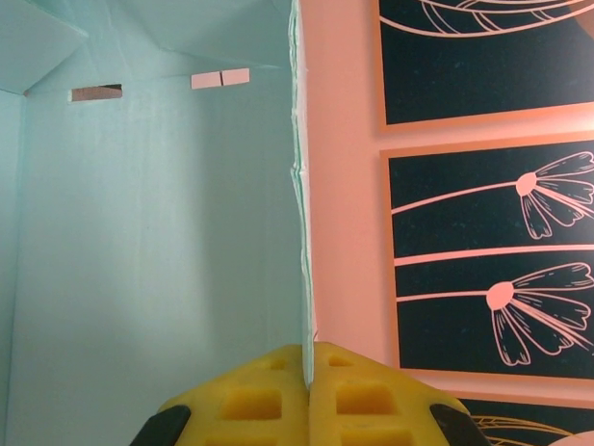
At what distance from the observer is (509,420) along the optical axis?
20.89 inches

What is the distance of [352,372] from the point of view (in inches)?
2.90

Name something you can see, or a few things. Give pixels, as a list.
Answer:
- paper box (154, 229)

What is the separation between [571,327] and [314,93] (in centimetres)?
45.4

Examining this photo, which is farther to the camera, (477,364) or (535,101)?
(477,364)

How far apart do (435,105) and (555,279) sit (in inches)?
10.59

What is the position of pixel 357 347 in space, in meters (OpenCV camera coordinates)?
(0.091, 0.186, 0.568)

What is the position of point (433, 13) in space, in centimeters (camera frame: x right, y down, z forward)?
(16.5, -25.3, 45.6)

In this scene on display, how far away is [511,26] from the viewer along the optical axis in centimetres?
43.8

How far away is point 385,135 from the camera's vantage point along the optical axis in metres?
0.50

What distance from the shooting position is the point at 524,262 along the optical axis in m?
0.48

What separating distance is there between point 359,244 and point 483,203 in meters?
0.17

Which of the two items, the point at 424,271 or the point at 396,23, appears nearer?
the point at 396,23

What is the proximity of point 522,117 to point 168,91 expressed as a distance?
44.7 cm

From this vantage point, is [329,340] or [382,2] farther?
[329,340]

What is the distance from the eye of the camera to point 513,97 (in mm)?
452

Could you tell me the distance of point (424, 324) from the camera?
21.09 inches

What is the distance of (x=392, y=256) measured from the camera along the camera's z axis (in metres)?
0.53
